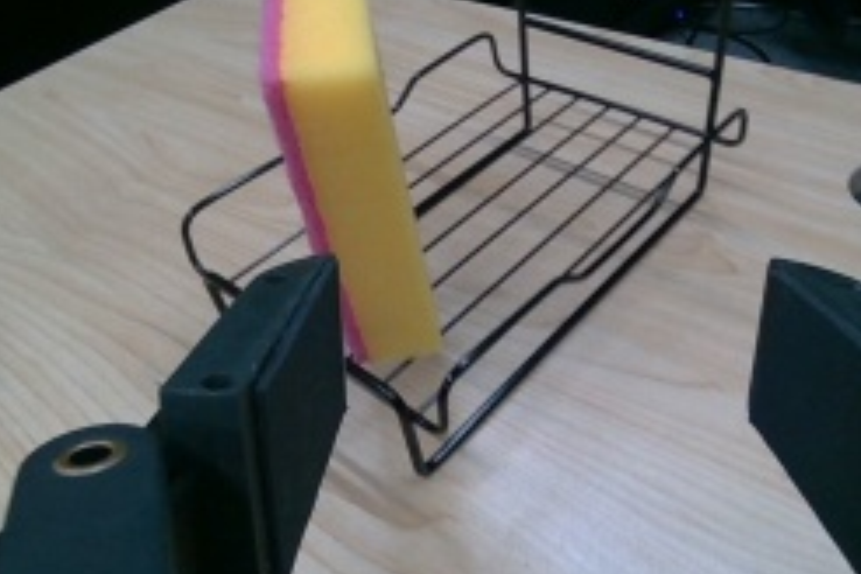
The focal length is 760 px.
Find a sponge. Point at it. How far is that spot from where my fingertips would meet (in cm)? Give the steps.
Where the fingertips would meet: pixel (548, 330), depth ≈ 11.2 cm
Sponge: pixel (351, 145), depth ≈ 19.8 cm
Ahead = object depth - fingertip depth = 19.8 - 11.2 = 8.6 cm
Right of the fingertips ≈ -4.4 cm
Down from the fingertips ≈ -4.3 cm
Straight-line distance = √(ahead² + right² + down²) = √(8.6² + (-4.4)² + (-4.3)²) = 10.6 cm
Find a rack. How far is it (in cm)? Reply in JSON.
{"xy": [589, 166], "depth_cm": 39.2}
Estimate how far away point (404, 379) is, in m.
0.300
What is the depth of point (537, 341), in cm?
30.7
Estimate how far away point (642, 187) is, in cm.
37.4
